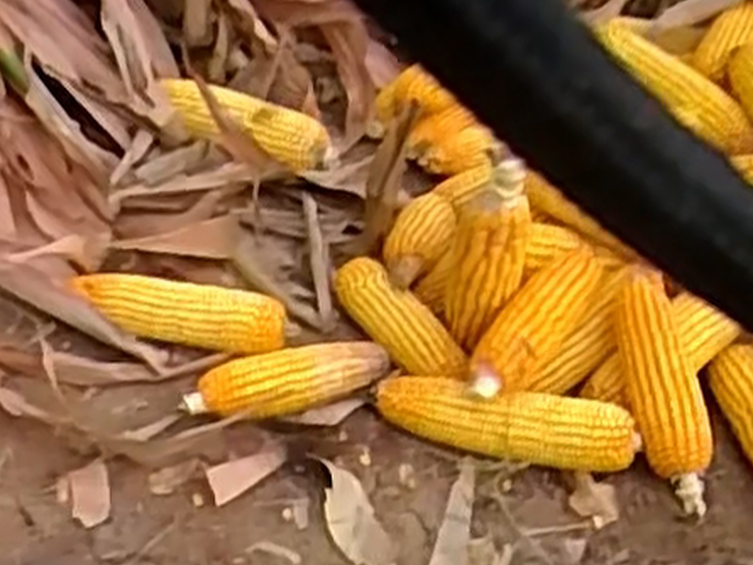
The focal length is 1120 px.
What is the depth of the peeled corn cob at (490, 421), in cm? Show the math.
Opposite edges: (374, 405), (640, 444)
True span ≈ 22.0 cm
Span in the image = sqrt((640 - 374)^2 + (444 - 405)^2) = 269 px
Depth = focal length * true span / span in the image = 1120 * 22.0 / 269 = 91.6 cm
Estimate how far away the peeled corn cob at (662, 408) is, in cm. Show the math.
Opposite edges: (624, 273), (704, 515)
True span ≈ 20.7 cm
Span in the image = sqrt((704 - 624)^2 + (515 - 273)^2) = 255 px
Depth = focal length * true span / span in the image = 1120 * 20.7 / 255 = 90.9 cm
